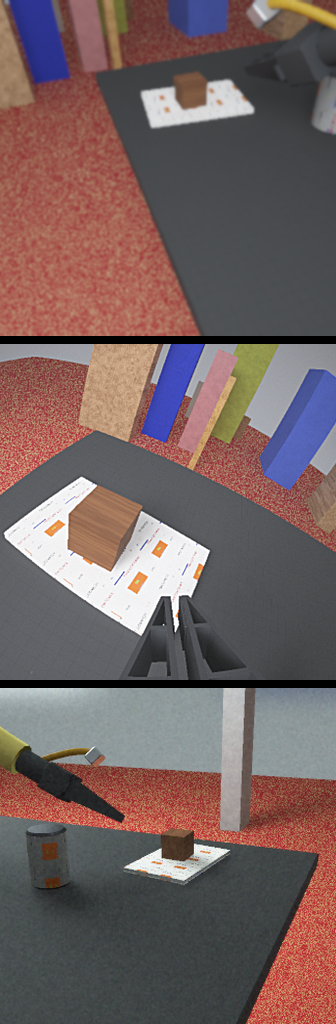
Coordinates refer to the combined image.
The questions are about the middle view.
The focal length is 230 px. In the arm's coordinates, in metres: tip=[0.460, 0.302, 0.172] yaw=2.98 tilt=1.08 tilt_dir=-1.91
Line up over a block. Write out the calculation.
Block: pixel (102, 527)
Spot straight below the gripper: (132, 648)
Error right in the image: about -0.045 m
Error up in the image: about 0.086 m
Image right, in the arm's axes = (cos(yaw), sin(yaw)) = (cos(2.98), sin(2.98)) = (-0.987, 0.161)
Image up, in the arm's axes = (-sin(yaw), cos(yaw)) = (-0.161, -0.987)
Move = error right * image right + error up * image up = -0.045 * (-0.987, 0.161) + 0.086 * (-0.161, -0.987) = (0.031, -0.092) m
Goal = tip + move = (0.460, 0.302) + (0.031, -0.092) = (0.491, 0.210) m
Distance to move = sqrt(0.031^2 + (-0.092)^2) = 0.097 m
Lined up before the move (within 0.02 m)? 0.097 >= 0.02, so no
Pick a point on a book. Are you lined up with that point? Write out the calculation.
Book: pixel (132, 575)
Spot straight below the gripper: (132, 648)
Error right in the image: about -0.005 m
Error up in the image: about 0.074 m
Image right, in the arm's axes = (cos(yaw), sin(yaw)) = (cos(2.98), sin(2.98)) = (-0.987, 0.161)
Image up, in the arm's axes = (-sin(yaw), cos(yaw)) = (-0.161, -0.987)
Move = error right * image right + error up * image up = -0.005 * (-0.987, 0.161) + 0.074 * (-0.161, -0.987) = (-0.007, -0.074) m
Goal = tip + move = (0.460, 0.302) + (-0.007, -0.074) = (0.453, 0.228) m
Distance to move = sqrt((-0.007)^2 + (-0.074)^2) = 0.074 m
Lined up (within 0.02 m)? 0.074 >= 0.02, so no
